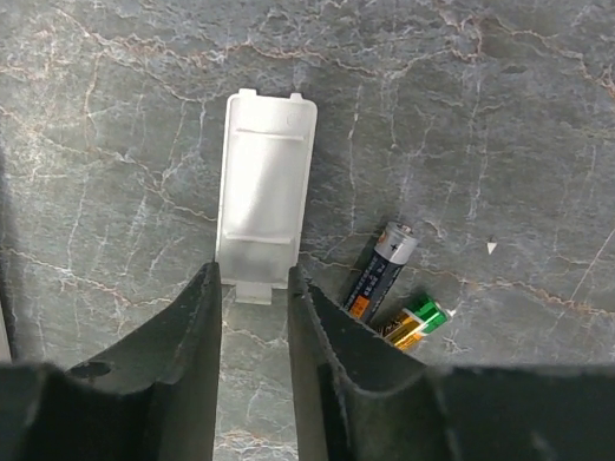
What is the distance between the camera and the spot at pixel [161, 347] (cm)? The camera is 8.4 centimeters from the spot at pixel [161, 347].
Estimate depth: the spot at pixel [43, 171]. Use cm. Somewhere near 13.5 centimeters.
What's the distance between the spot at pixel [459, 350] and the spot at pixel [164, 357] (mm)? Around 117 millimeters, point to point.
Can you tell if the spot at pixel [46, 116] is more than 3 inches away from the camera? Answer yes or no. Yes.
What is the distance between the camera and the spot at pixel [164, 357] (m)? It's roughly 0.080 meters from the lens.
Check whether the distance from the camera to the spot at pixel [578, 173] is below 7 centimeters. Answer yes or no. No.
